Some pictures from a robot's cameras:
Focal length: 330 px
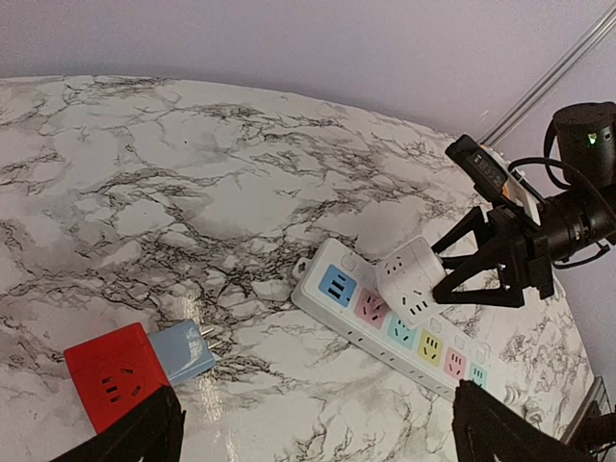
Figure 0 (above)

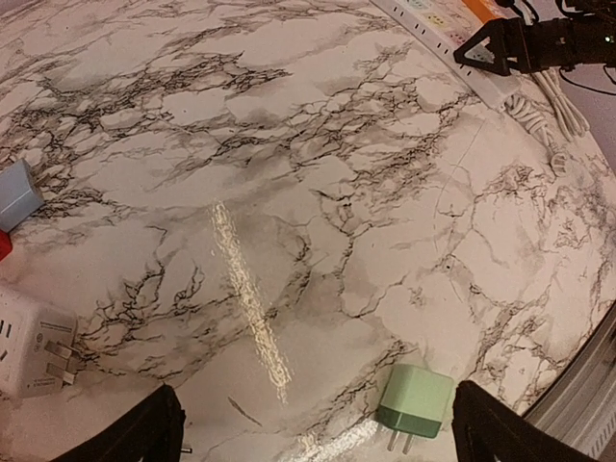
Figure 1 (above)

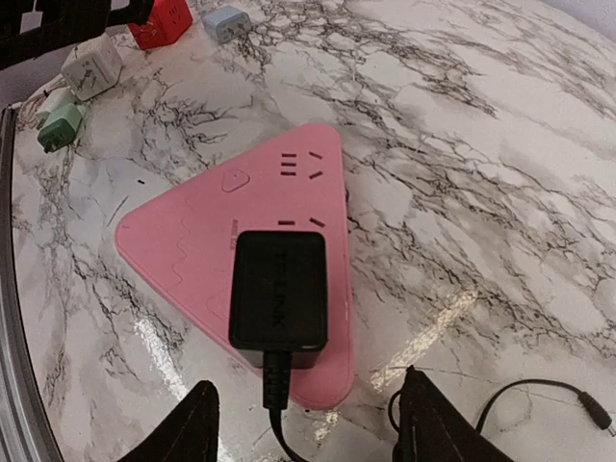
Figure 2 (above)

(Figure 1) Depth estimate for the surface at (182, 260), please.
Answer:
about 20.8 cm
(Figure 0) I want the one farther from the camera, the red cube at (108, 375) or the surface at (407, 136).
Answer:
the surface at (407, 136)
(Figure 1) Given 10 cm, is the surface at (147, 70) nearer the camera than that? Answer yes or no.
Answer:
no
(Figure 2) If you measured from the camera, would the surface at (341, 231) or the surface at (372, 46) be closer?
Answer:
the surface at (341, 231)
